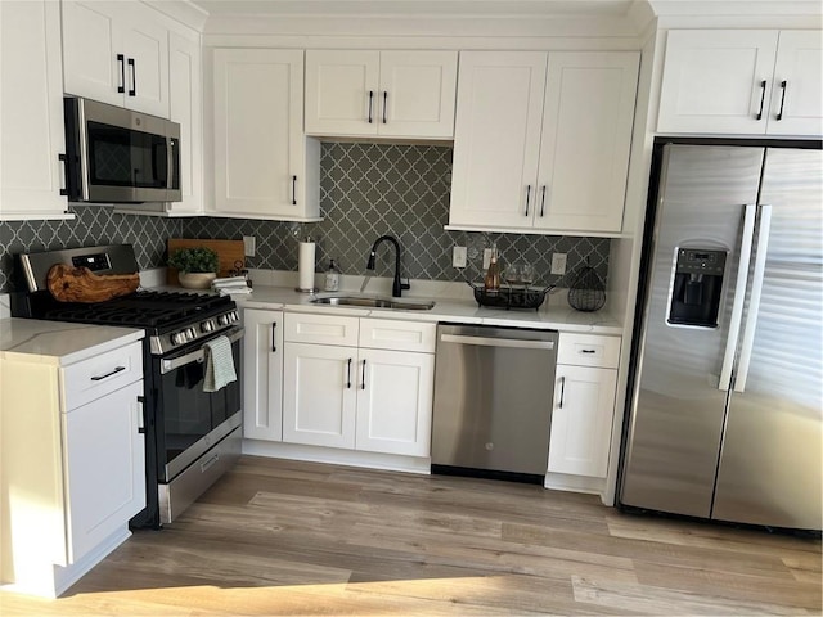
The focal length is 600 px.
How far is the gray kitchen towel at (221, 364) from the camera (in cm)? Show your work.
Endpoints: (219, 336), (219, 389)
Actual size ≈ 25.0 cm
Apparent size = 389 - 336 = 53 px
Depth = focal length × actual size / apparent size = 600 × 25.0 / 53 = 283.0 cm
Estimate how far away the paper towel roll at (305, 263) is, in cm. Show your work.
Endpoints: (307, 240), (306, 292)
Actual size ≈ 31.2 cm
Apparent size = √((307 - 306)² + (292 - 240)²) = 52 px
Depth = focal length × actual size / apparent size = 600 × 31.2 / 52 = 360.0 cm
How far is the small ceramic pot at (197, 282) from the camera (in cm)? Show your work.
Endpoints: (178, 277), (216, 278)
Actual size ≈ 22.3 cm
Apparent size = √((216 - 178)² + (278 - 277)²) = 38 px
Depth = focal length × actual size / apparent size = 600 × 22.3 / 38 = 352.1 cm
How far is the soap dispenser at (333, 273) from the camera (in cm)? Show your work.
Endpoints: (332, 259), (332, 291)
Actual size ≈ 20.1 cm
Apparent size = 291 - 259 = 32 px
Depth = focal length × actual size / apparent size = 600 × 20.1 / 32 = 376.9 cm
